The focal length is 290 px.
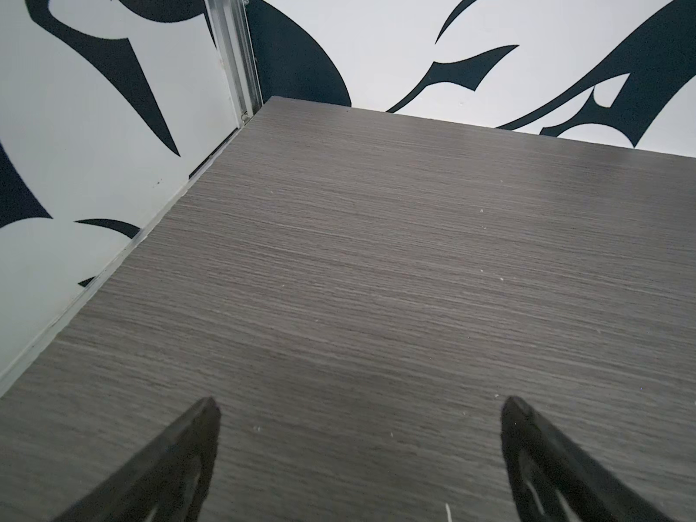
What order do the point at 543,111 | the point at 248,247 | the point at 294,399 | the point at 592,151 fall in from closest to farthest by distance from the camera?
the point at 294,399 < the point at 248,247 < the point at 592,151 < the point at 543,111

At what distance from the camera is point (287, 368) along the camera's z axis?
0.180 m

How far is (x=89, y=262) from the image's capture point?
0.903 ft

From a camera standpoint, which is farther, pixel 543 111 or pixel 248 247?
pixel 543 111

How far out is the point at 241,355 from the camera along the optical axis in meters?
0.185

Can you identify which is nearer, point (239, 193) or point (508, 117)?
point (239, 193)

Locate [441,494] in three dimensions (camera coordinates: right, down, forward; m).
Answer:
(0.045, 0.105, 0.143)

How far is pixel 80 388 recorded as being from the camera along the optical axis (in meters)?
0.174

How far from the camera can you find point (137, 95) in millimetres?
292

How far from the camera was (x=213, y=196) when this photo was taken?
0.281 m

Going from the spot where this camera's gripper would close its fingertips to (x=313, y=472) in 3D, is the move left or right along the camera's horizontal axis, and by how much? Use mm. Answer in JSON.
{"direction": "left", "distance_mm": 19}

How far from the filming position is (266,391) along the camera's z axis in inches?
6.76

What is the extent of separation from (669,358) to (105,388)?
13.62 inches

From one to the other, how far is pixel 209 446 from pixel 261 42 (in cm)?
46.9

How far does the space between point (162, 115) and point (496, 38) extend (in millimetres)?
398

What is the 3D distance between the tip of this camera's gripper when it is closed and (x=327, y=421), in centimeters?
7.6

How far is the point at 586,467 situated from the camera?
0.214 ft

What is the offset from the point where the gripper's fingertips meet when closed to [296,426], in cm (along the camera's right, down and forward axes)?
(-3.0, 3.6, 6.5)

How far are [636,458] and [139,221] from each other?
431 mm

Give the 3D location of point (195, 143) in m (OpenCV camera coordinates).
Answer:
(-0.195, -0.142, 0.375)

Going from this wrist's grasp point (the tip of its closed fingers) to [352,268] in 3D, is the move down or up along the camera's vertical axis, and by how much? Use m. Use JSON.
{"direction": "up", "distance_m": 0.043}

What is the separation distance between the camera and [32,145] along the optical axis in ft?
0.723

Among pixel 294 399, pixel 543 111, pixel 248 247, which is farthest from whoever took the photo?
pixel 543 111

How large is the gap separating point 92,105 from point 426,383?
0.339m

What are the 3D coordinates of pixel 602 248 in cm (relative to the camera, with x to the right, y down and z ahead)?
(21.8, -1.0, 24.2)

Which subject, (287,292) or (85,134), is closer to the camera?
(287,292)

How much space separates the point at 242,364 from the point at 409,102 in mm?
384
